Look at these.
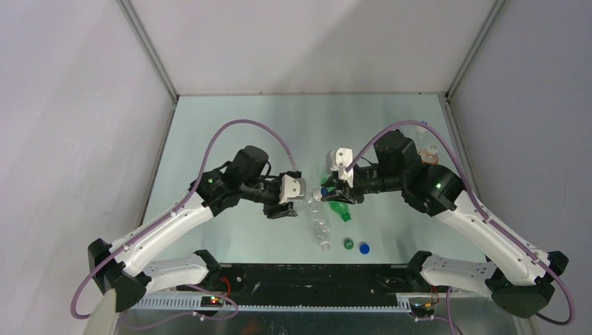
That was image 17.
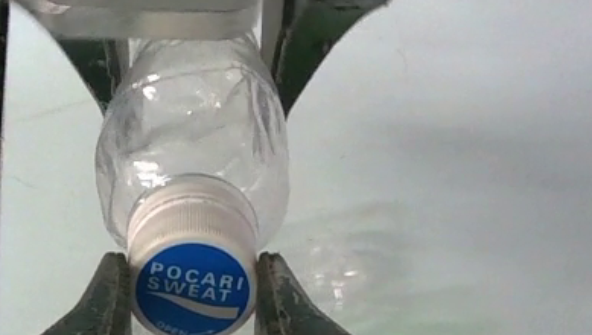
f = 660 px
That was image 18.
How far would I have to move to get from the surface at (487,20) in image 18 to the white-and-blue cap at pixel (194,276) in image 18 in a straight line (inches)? 19.9
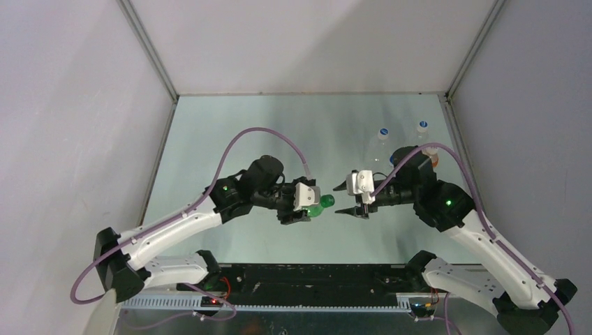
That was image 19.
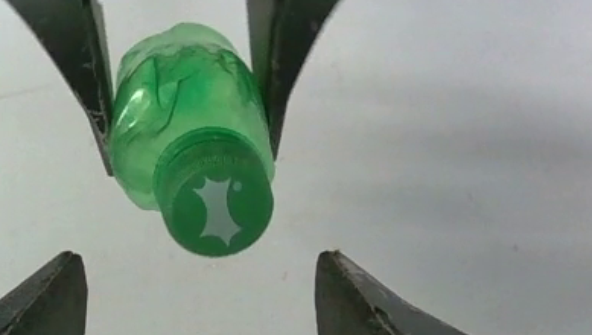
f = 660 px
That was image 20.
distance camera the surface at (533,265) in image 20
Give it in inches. 22.6
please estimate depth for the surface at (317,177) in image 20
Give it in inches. 20.5
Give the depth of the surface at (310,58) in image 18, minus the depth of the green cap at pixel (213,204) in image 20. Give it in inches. 1.7
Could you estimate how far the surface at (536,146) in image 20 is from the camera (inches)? 24.8
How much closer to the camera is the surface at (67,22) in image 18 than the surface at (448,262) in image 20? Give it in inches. 16.9
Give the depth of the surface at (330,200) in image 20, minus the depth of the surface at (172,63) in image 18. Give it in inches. 13.0
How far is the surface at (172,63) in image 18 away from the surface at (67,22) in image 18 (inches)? 3.0
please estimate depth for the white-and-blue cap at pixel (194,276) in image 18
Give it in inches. 5.3
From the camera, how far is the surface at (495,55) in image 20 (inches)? 25.8
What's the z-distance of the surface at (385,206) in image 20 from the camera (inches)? 21.1
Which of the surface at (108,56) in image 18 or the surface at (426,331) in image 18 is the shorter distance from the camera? surface at (108,56) in image 18
